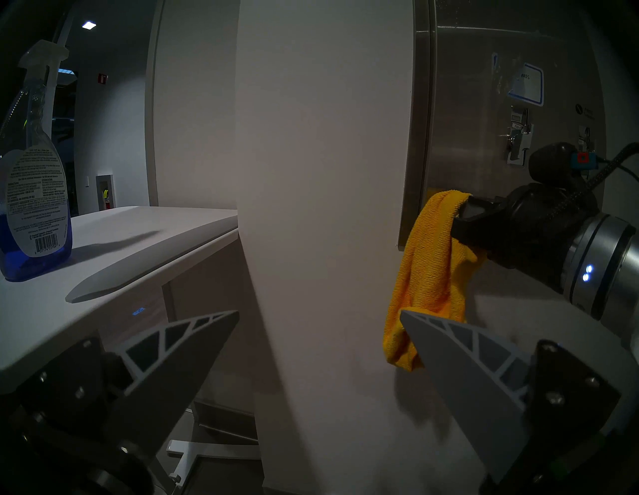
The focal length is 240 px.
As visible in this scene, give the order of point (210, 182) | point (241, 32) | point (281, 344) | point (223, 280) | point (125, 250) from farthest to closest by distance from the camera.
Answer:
point (223, 280)
point (210, 182)
point (281, 344)
point (241, 32)
point (125, 250)

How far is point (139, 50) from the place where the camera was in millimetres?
2032

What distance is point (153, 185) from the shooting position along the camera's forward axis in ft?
2.412

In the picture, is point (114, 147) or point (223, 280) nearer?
point (223, 280)

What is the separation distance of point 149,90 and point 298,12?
0.620 m

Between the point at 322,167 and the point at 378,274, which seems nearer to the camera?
the point at 322,167

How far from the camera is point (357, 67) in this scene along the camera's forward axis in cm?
33.1

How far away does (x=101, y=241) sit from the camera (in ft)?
1.024

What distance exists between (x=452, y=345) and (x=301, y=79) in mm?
407

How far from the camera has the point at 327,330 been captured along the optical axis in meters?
0.462

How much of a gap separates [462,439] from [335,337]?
1.337ft

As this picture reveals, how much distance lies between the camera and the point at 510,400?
0.168 feet

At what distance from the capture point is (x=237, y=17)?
21.51 inches

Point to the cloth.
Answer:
[429,276]

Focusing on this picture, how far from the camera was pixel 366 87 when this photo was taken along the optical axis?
0.338 metres

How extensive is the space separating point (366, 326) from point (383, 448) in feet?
1.165

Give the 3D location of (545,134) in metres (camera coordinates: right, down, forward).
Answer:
(0.314, -0.158, 0.270)

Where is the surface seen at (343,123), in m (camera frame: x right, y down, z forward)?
(0.038, -0.190, 0.358)
